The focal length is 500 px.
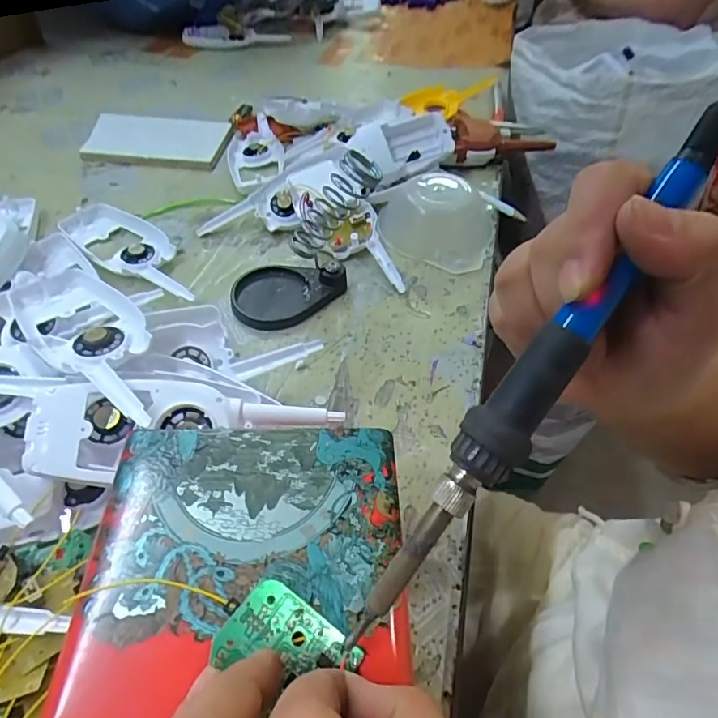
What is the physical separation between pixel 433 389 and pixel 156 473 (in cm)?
20.5

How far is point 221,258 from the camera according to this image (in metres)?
0.456

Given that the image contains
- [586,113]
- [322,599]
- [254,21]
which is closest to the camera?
[322,599]

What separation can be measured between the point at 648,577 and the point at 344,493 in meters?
0.154

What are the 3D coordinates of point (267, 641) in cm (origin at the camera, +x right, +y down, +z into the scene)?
(-3.0, 9.2, 16.4)

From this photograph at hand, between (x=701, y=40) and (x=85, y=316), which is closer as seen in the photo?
(x=85, y=316)

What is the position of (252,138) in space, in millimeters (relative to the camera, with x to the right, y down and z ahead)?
(-122, -252, 575)

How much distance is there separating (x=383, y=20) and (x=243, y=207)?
0.730 m

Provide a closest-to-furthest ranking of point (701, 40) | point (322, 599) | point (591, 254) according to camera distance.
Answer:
point (591, 254)
point (322, 599)
point (701, 40)

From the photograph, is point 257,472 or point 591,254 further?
point 257,472

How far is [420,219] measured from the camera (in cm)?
45.3

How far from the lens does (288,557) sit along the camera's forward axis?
18.8 centimetres

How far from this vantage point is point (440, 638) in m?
0.253

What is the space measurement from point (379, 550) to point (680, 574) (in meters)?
0.137

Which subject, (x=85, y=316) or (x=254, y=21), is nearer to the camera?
(x=85, y=316)

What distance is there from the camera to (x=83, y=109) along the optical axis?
2.125ft

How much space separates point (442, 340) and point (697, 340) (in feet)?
0.756

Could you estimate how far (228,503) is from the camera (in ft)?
0.656

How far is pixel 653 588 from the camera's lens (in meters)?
0.230

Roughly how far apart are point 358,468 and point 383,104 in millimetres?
517

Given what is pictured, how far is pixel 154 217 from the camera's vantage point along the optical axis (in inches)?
19.26

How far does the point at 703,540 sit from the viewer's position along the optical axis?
21.8cm

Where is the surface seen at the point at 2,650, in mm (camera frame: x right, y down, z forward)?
(-162, 132, 228)
